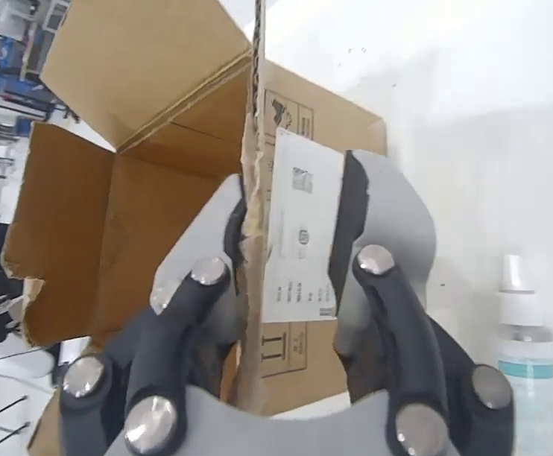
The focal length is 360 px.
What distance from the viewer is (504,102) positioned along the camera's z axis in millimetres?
250

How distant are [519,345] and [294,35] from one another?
1.394 ft

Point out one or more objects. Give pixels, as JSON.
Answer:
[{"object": "box", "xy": [77, 220]}]

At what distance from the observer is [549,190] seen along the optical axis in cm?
22.6

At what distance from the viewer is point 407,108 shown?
316 mm

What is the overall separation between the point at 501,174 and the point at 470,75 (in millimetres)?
89

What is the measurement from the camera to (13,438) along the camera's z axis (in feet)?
13.990

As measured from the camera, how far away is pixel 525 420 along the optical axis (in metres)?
0.208

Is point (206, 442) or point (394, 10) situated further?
point (394, 10)

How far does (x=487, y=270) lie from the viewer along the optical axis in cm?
25.7

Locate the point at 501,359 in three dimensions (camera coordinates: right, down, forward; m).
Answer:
(0.140, 0.083, 0.222)

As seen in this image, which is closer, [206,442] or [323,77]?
[206,442]

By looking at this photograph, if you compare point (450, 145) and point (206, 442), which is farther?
point (450, 145)

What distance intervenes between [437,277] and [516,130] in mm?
128

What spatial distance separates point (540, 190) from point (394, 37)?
0.666 ft

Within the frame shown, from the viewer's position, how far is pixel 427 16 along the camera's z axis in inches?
11.91

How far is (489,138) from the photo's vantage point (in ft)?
0.848

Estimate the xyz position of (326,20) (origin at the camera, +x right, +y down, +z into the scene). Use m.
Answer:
(0.057, -0.253, 0.407)
